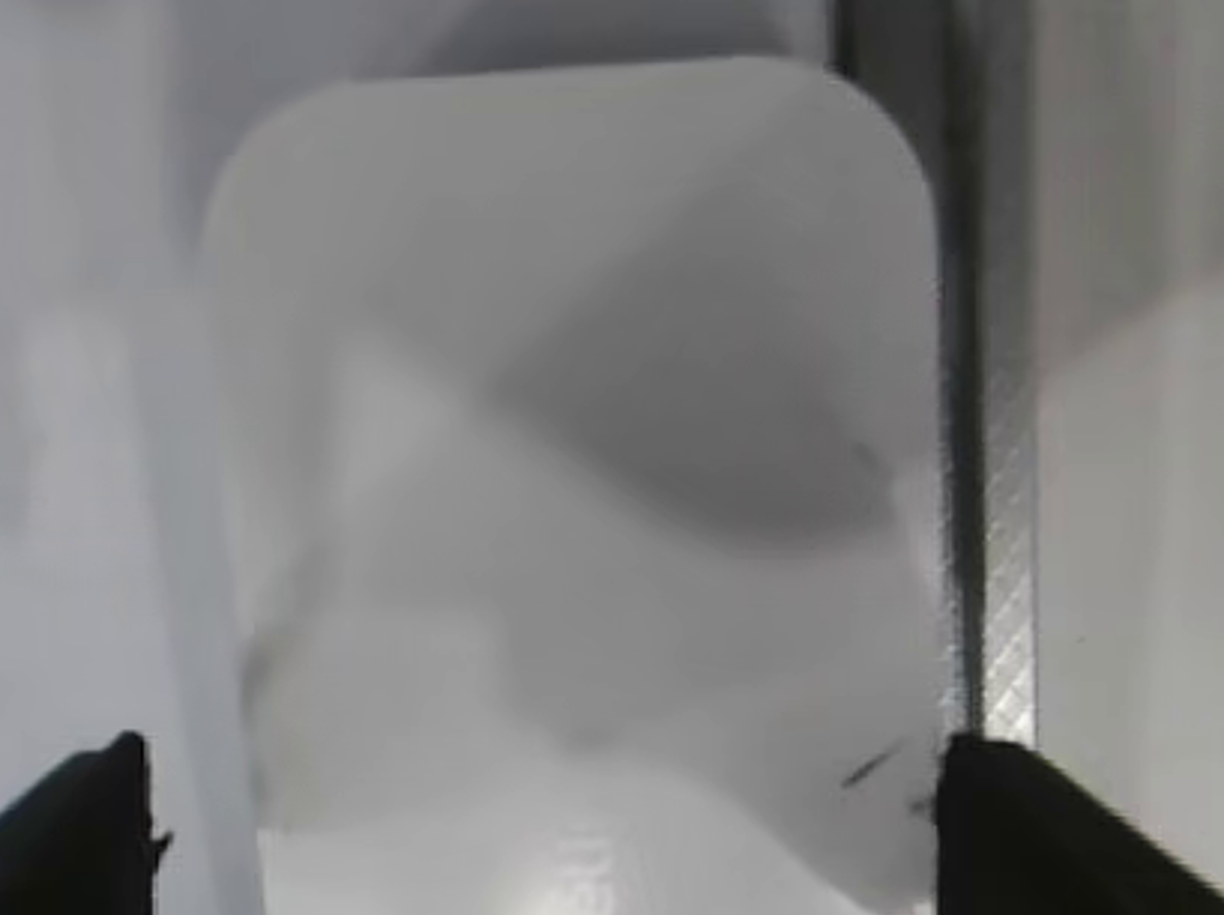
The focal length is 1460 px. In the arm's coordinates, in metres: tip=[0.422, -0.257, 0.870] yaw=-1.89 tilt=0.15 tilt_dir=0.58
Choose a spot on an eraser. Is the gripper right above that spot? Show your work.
Eraser: at (591, 677)
Going straight down, the gripper lands at: (548, 763)
Offset right in the picture ≈ 0.004 m
Offset up in the picture ≈ 0.009 m
Picture right, in the arm's axes = (cos(yaw), sin(yaw)) = (cos(-1.89), sin(-1.89)) = (-0.314, -0.949)
Picture up, in the arm's axes = (-sin(yaw), cos(yaw)) = (0.949, -0.314)
Move = offset right × picture right + offset up × picture up = 0.004 × (-0.314, -0.949) + 0.009 × (0.949, -0.314) = (0.007, -0.007) m
Target = tip + move = (0.422, -0.257) + (0.007, -0.007) = (0.429, -0.264) m
Length of the move = √(0.007² + (-0.007)²) = 0.010 m
Lined up (within 0.02 m)? 0.010 < 0.02, so yes
